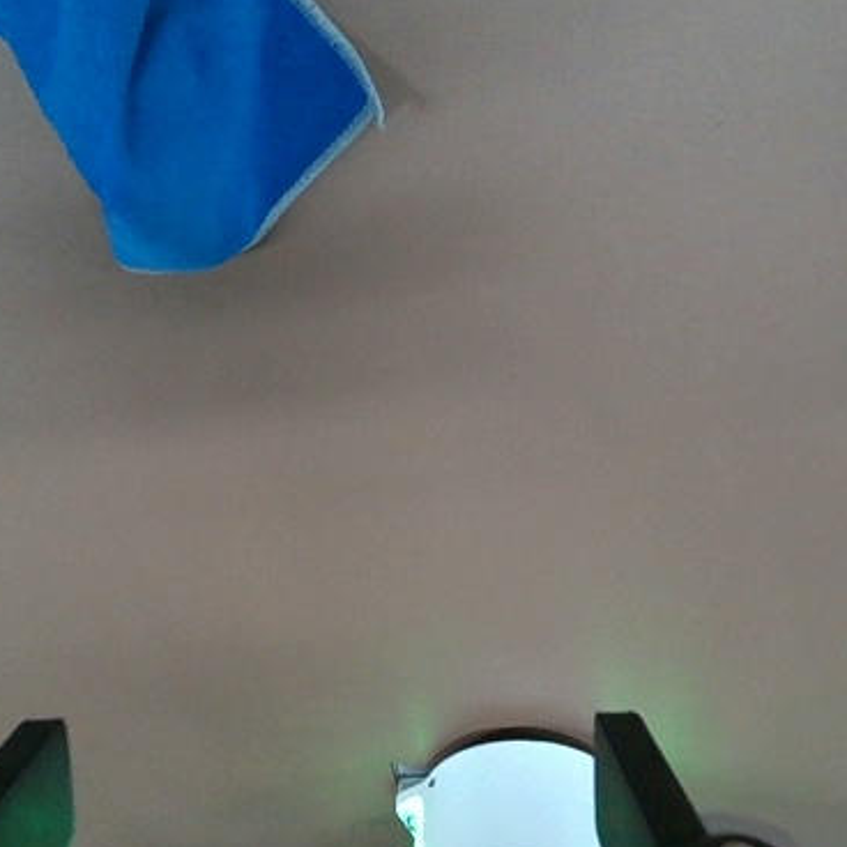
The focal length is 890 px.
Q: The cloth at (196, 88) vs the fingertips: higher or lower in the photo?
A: higher
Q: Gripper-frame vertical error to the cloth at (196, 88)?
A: up: 16.0 cm
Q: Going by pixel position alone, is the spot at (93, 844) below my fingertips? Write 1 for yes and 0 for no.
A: 1
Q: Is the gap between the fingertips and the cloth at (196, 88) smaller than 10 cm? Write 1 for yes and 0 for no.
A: 0
